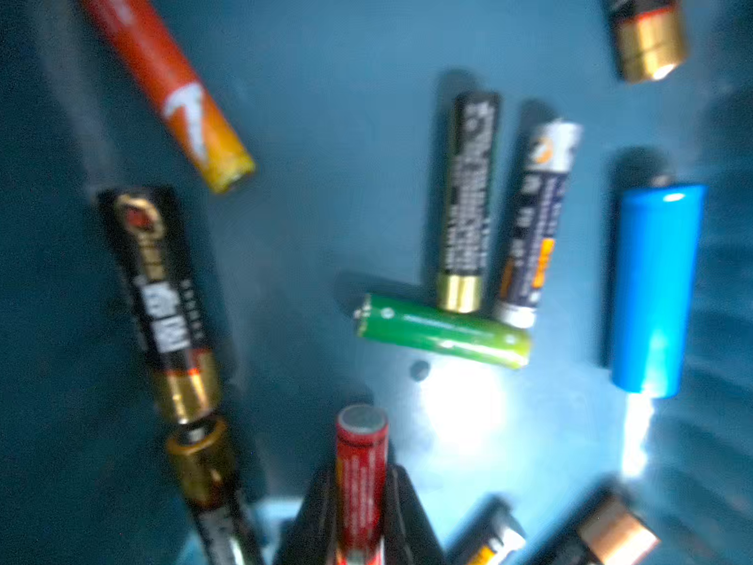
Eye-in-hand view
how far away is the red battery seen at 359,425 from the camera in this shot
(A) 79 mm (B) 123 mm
A

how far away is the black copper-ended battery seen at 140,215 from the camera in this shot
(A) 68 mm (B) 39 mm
A

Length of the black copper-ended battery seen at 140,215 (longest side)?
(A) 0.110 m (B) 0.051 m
B

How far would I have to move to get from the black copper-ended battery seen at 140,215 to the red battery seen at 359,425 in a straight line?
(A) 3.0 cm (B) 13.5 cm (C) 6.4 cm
C

